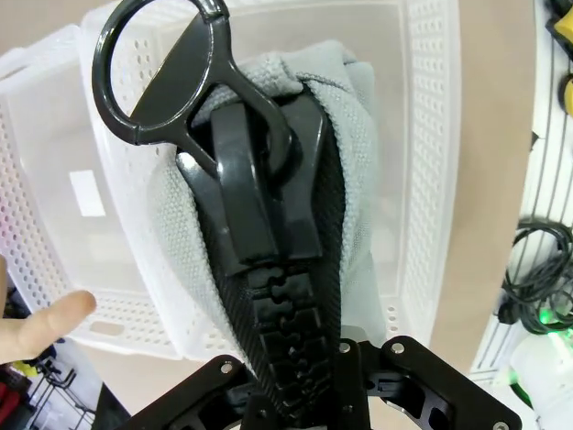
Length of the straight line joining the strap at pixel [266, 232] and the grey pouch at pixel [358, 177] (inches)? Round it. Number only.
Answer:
1
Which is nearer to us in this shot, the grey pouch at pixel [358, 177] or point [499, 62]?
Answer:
grey pouch at pixel [358, 177]
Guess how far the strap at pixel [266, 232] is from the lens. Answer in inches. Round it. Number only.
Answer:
3
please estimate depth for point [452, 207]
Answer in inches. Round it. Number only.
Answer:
7
